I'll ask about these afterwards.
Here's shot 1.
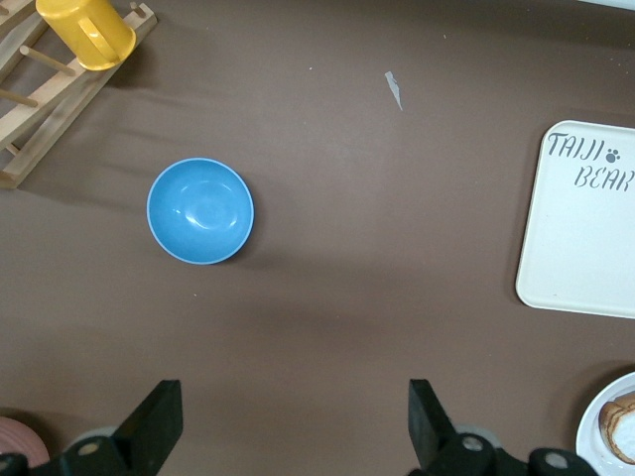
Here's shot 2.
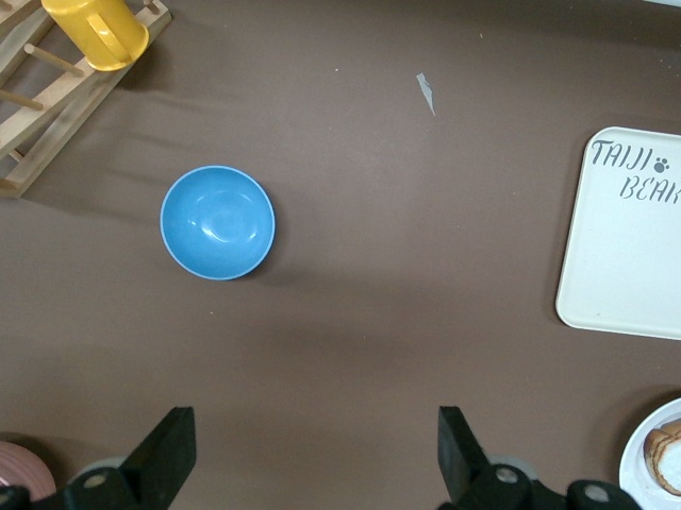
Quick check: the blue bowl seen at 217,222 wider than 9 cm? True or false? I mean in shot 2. true
